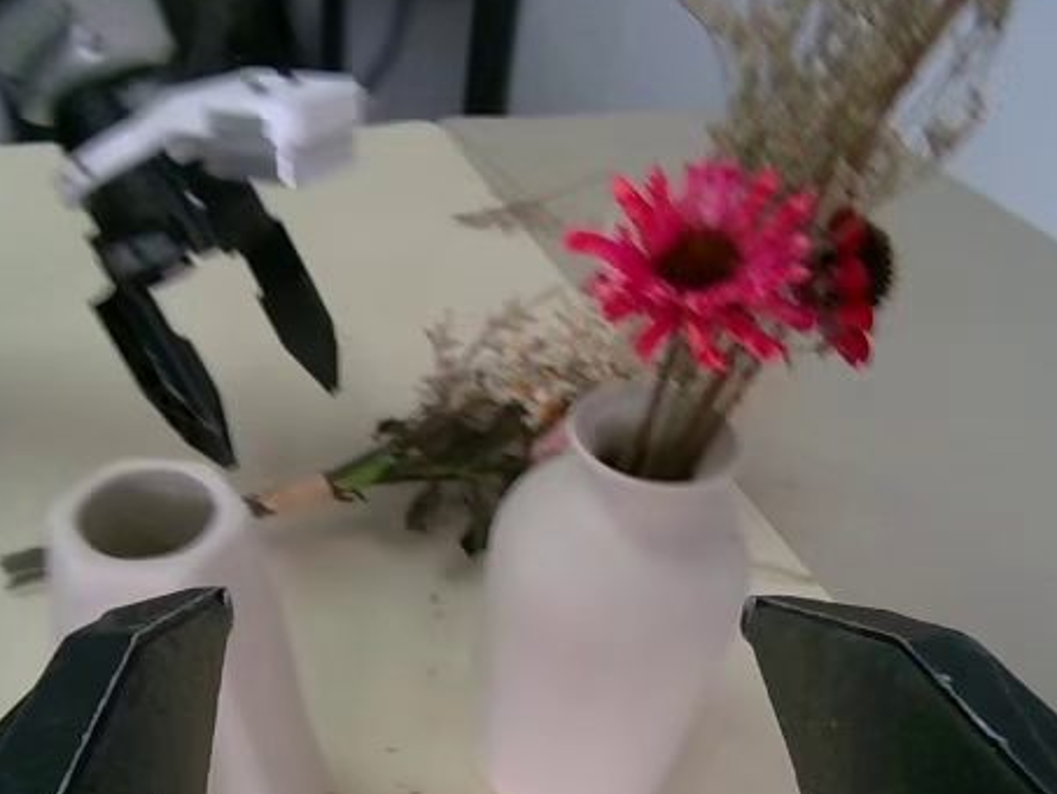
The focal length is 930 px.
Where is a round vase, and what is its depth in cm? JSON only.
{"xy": [617, 570], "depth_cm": 24.1}
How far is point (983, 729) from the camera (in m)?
0.066
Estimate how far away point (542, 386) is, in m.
0.370
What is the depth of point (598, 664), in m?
0.256
